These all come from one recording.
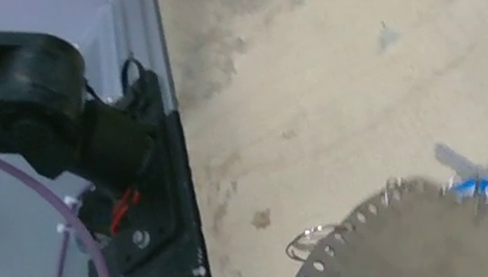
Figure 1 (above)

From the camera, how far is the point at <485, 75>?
32.1cm
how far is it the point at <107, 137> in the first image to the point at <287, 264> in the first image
19.1cm
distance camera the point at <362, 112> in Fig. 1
37.4cm
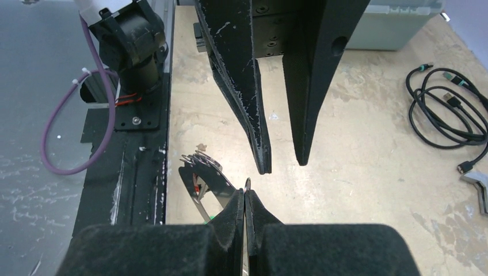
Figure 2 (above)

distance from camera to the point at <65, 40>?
48.4cm
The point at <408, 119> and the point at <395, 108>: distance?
3.1cm
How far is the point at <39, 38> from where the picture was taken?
48.0cm
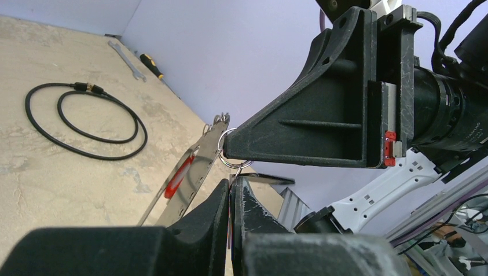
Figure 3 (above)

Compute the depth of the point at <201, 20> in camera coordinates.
73.6cm
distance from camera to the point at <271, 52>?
69.2cm
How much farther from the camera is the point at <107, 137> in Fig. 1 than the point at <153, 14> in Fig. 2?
13.9cm
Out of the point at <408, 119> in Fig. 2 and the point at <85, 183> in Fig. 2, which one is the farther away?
the point at <408, 119> in Fig. 2
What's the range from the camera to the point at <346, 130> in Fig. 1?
37.6cm
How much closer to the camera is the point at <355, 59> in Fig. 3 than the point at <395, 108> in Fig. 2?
32.8cm
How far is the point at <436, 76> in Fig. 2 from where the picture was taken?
53.8cm
